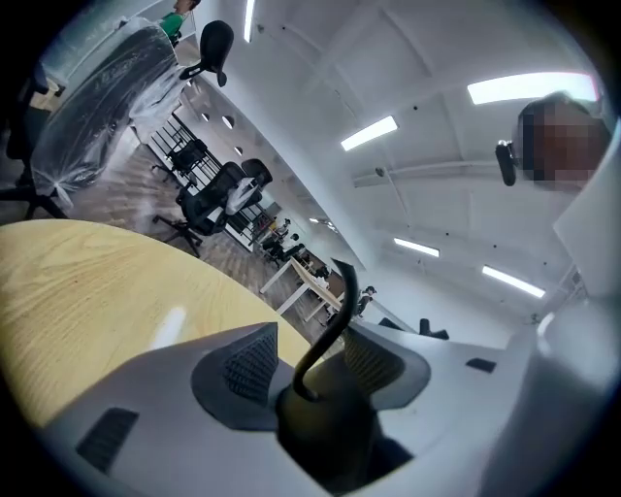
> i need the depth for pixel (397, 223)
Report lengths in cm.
394.7cm.
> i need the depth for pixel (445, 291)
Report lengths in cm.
314.9cm.
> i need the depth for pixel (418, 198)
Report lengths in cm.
279.5cm.
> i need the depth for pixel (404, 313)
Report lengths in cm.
361.7cm.
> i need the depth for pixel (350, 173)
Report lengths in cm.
403.5cm.
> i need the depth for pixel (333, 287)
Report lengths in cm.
612.2cm.
